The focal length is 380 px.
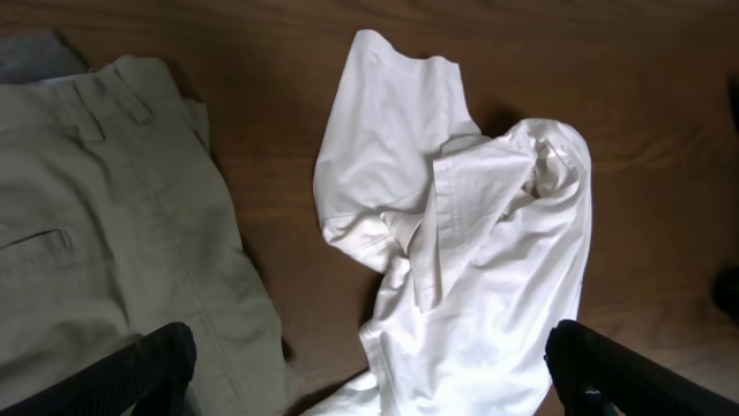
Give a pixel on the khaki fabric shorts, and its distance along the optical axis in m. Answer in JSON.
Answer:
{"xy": [105, 220], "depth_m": 0.233}

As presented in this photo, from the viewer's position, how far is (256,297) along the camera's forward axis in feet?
0.89

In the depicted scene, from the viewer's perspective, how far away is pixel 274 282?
0.34m

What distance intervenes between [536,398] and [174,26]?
1.670ft

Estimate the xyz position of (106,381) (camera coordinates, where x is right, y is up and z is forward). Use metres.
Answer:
(-0.047, -0.030, 0.065)

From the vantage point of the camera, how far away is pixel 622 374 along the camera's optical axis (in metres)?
0.07

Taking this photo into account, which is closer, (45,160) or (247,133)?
(45,160)

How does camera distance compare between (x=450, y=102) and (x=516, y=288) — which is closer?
(x=516, y=288)

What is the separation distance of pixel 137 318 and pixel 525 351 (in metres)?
0.33

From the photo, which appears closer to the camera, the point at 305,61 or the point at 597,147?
the point at 305,61

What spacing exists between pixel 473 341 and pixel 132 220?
289 millimetres

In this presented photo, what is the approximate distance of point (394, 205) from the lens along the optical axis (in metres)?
0.38

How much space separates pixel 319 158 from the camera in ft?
1.20

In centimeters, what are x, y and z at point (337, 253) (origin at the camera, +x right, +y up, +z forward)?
(-3.3, -4.3, 35.8)

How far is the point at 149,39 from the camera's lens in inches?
13.47

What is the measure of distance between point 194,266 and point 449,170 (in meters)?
0.25

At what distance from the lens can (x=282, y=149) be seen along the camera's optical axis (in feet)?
1.18

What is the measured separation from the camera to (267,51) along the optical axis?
37.5 centimetres
